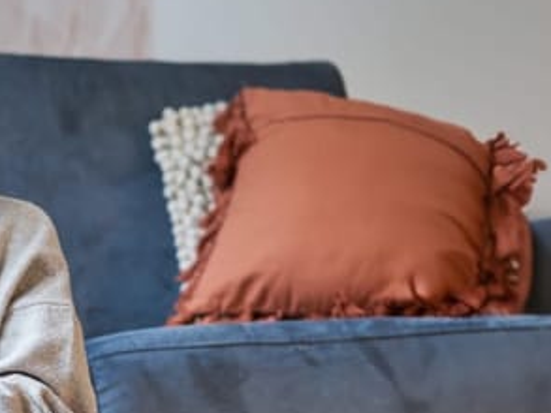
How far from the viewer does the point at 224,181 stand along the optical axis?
234 cm

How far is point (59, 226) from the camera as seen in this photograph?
89.5 inches

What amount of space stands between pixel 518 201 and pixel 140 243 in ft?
1.88

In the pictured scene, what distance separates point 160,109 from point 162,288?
28 centimetres

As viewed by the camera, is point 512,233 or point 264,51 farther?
point 264,51

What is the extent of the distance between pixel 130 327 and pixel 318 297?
280 mm

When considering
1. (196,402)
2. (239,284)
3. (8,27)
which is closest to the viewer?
(196,402)

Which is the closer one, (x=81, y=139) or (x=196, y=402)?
(x=196, y=402)

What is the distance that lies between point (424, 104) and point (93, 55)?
2.07ft

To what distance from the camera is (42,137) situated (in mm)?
2306

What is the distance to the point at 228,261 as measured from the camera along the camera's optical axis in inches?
87.5

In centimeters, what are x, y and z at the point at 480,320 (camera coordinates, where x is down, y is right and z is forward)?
(14, 24, 194)

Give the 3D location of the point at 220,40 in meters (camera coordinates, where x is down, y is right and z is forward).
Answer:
(-0.29, -0.10, 2.82)

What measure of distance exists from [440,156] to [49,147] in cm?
57

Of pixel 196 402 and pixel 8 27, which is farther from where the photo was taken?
pixel 8 27

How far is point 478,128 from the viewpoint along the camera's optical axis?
301 centimetres

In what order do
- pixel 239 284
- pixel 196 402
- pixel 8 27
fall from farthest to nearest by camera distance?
pixel 8 27, pixel 239 284, pixel 196 402

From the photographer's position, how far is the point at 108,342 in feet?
5.83

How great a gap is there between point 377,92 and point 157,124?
0.68 meters

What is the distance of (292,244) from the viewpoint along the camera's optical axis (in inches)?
86.8

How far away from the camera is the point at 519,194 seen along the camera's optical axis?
243 cm

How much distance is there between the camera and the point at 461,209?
2330 mm

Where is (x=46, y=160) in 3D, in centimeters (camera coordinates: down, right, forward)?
(-7, -33, 229)
